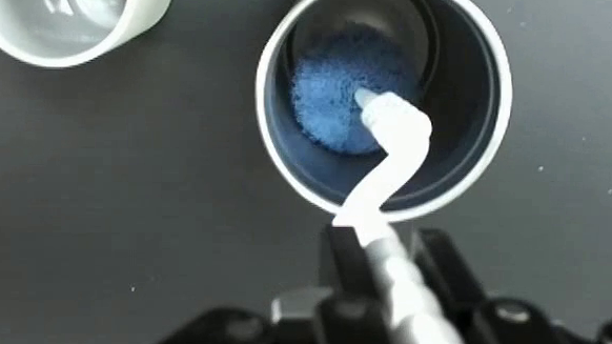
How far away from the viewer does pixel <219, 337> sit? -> 11.6cm
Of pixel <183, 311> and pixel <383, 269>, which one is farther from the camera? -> Pixel <183, 311>
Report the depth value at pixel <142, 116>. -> 50.1cm
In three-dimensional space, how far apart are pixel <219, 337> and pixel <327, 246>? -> 5.0cm
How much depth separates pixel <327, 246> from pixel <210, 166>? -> 34.7cm
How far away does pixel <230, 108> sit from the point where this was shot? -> 49.9cm
